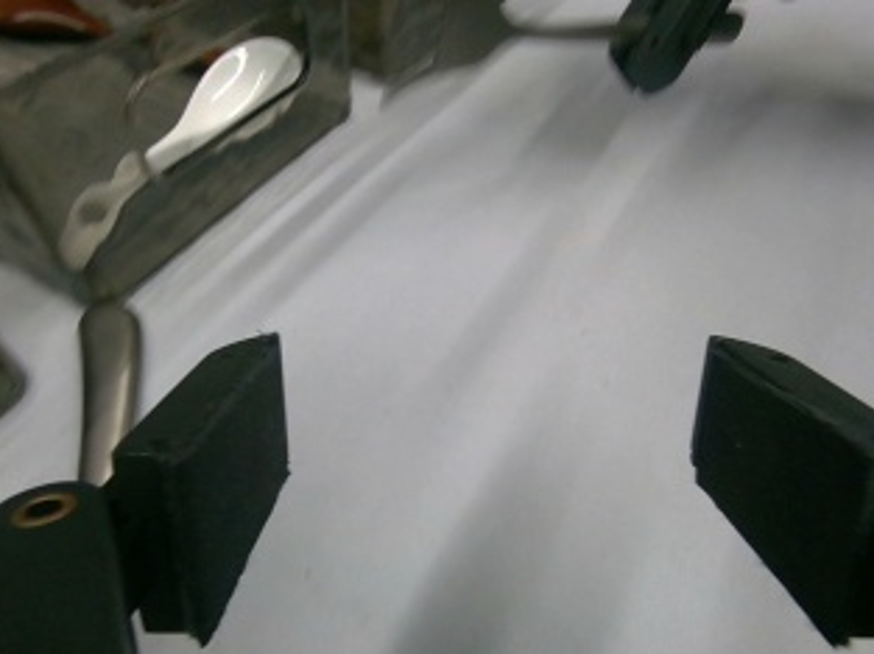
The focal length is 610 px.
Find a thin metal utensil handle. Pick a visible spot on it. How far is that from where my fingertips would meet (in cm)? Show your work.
Where the fingertips would meet: at (490, 375), depth ≈ 11.4 cm
Thin metal utensil handle: at (110, 333), depth ≈ 18.5 cm
Forward = object depth - fingertip depth = 18.5 - 11.4 = 7.1 cm
Right of the fingertips ≈ -11.0 cm
Down from the fingertips ≈ -0.8 cm
Total distance = √(forward² + right² + down²) = √(7.1² + (-11.0)² + (-0.8)²) = 13.1 cm
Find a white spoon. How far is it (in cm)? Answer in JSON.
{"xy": [255, 71], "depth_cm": 21.2}
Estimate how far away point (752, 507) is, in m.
0.085
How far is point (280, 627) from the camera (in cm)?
14.2
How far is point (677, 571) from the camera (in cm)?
15.7
